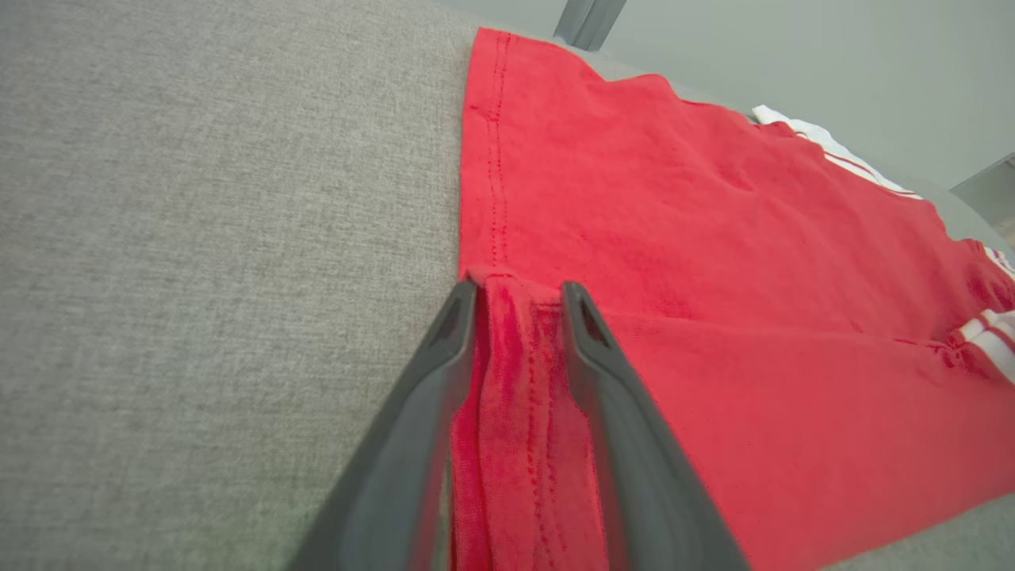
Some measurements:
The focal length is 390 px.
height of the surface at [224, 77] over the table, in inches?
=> 0.0 in
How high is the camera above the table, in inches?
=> 4.4 in
